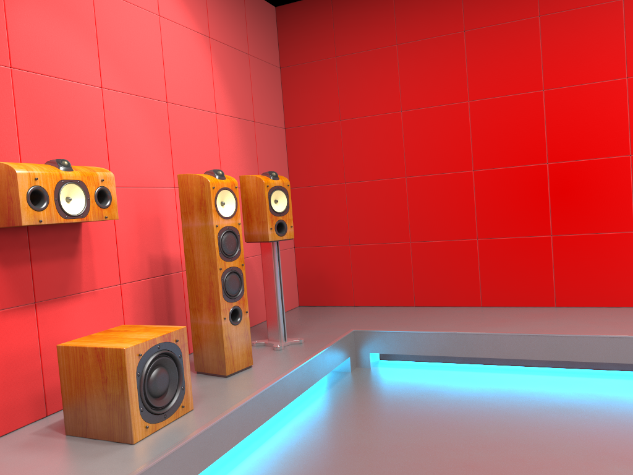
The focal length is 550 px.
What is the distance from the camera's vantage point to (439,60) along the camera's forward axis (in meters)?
4.02

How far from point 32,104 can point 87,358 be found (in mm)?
1147

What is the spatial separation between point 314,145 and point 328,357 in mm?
1934

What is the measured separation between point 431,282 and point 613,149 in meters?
1.53

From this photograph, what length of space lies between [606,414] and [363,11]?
322 cm

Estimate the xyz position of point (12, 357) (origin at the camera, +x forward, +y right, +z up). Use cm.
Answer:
(225, -125, -49)

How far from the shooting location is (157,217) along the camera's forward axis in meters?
3.09

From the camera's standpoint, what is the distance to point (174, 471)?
1938 millimetres

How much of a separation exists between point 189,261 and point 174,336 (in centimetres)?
66

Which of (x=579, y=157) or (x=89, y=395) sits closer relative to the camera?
(x=89, y=395)

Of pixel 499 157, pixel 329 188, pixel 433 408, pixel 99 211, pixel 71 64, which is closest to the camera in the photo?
pixel 99 211

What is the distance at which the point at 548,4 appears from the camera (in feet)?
12.1

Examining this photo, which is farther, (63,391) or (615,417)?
(615,417)

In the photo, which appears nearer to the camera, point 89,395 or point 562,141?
point 89,395

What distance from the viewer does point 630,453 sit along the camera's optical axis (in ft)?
7.13

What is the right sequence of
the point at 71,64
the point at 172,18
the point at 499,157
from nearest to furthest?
1. the point at 71,64
2. the point at 172,18
3. the point at 499,157

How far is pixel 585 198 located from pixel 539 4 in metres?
1.35

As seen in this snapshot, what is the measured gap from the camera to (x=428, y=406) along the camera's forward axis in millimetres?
2838

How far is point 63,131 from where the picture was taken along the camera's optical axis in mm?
2534

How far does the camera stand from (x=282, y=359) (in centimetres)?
303

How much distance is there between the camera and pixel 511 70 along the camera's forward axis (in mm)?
3824

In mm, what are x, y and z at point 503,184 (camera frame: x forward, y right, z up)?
(3906, 1333, 381)

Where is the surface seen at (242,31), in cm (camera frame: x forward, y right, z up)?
(403, -54, 152)
